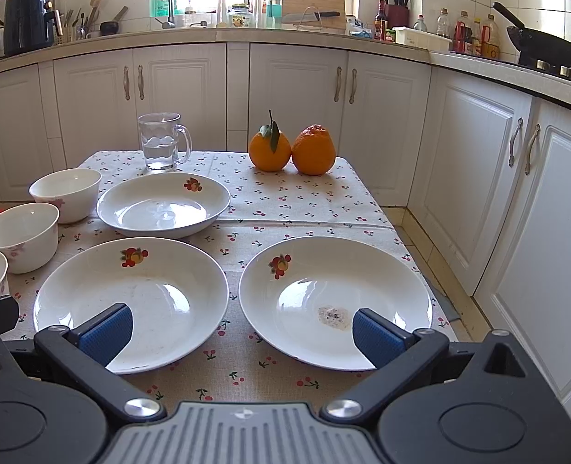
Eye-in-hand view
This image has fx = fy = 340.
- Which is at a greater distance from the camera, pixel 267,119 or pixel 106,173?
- pixel 267,119
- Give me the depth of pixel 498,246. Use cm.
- about 90.2 centimeters
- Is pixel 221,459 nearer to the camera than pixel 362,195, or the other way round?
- pixel 221,459
